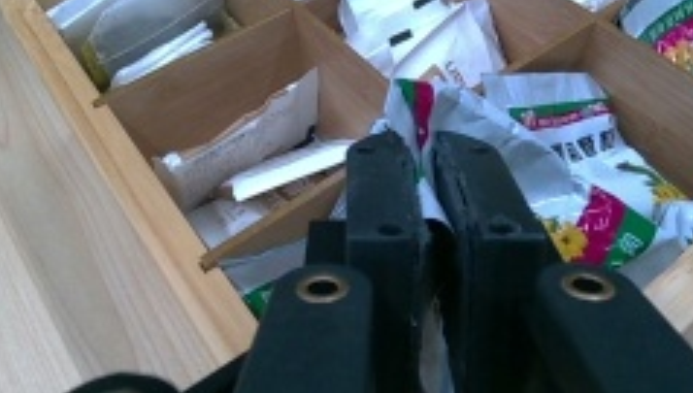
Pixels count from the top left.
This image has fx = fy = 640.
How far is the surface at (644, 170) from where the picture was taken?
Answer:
It's roughly 182 millimetres from the lens.
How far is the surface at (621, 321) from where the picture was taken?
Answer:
It's roughly 64 millimetres from the lens.
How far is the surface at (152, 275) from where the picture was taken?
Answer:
It's roughly 241 millimetres from the lens.
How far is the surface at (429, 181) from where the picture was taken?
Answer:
It's roughly 106 millimetres from the lens.
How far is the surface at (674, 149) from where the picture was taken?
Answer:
It's roughly 193 millimetres from the lens.
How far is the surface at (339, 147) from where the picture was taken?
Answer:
It's roughly 199 millimetres from the lens.
